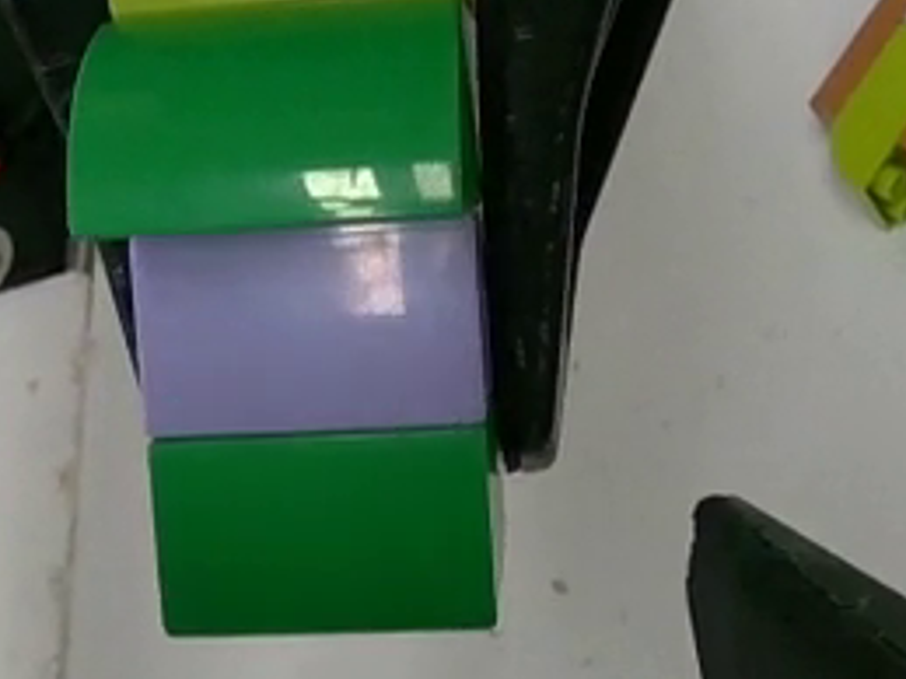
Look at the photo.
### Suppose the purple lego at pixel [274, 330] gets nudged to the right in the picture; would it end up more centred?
yes

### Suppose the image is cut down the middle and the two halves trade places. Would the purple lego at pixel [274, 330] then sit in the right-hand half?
yes

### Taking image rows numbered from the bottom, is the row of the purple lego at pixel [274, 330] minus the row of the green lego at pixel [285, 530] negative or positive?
positive

